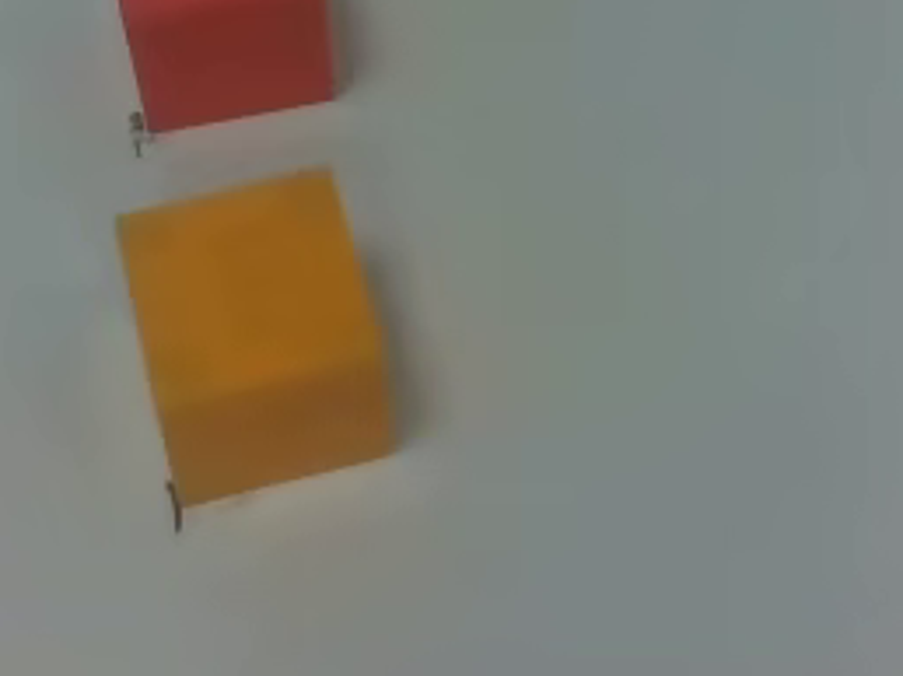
> Quick check: is the orange cube seen at (x=257, y=323) too wide for fingers that open to 0.8in?
Yes.
> hey, quick one: which side does the orange cube seen at (x=257, y=323) need to scoot toward to be centred horizontally in the picture?
Right.
